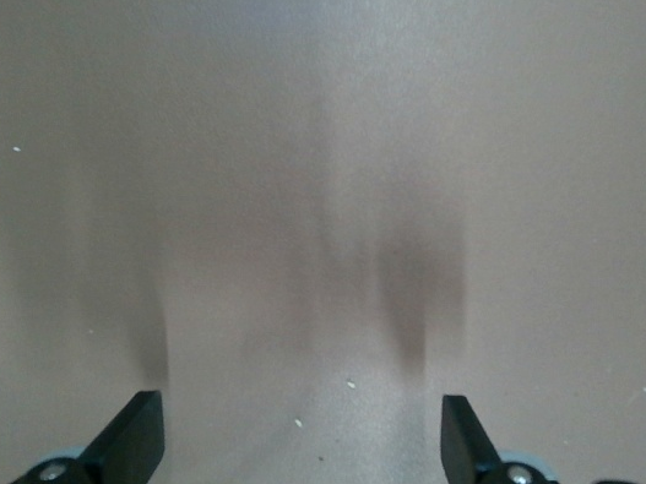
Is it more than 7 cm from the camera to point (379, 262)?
Yes

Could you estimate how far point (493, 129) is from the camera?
15.8 cm

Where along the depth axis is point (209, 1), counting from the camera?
15.2 cm

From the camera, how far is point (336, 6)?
15.4 cm

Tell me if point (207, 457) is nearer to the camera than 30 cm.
Yes

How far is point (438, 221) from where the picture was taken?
16.0 cm

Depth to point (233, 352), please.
16.1 cm

